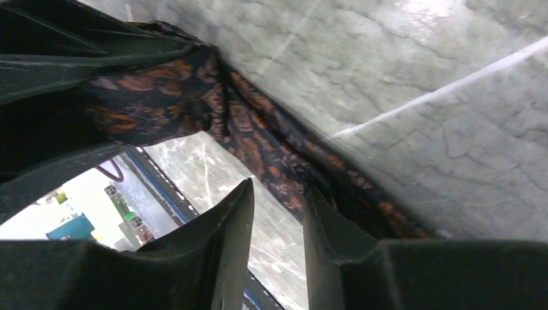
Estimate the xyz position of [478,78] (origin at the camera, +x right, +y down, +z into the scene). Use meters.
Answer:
(0.051, -0.019, 0.076)

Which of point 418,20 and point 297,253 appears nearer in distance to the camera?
point 418,20

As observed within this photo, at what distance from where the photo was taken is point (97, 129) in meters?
0.165

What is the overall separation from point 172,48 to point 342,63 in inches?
3.30

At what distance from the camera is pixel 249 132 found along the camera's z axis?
0.536 feet

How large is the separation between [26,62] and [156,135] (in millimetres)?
58

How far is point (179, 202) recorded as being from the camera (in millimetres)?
397

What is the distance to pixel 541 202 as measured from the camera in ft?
0.265

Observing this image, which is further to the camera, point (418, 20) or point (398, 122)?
point (398, 122)

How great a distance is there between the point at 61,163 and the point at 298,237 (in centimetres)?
13.6

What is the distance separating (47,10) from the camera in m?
0.157

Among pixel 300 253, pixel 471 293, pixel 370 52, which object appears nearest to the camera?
pixel 471 293

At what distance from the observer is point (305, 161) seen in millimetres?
144

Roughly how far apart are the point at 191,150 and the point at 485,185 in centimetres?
21.6

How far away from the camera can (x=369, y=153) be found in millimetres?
117

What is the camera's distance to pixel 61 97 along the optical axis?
0.171 metres

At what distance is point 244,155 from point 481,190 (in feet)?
0.393

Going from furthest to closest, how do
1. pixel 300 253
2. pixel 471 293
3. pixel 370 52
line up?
pixel 300 253 → pixel 370 52 → pixel 471 293

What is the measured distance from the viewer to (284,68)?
12.6 centimetres

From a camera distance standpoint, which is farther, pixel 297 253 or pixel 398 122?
pixel 297 253

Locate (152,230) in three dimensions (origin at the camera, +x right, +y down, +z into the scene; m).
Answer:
(-0.290, 0.181, 0.780)

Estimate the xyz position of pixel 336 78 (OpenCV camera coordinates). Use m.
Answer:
(0.022, -0.027, 0.109)

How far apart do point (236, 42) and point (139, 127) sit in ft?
0.201
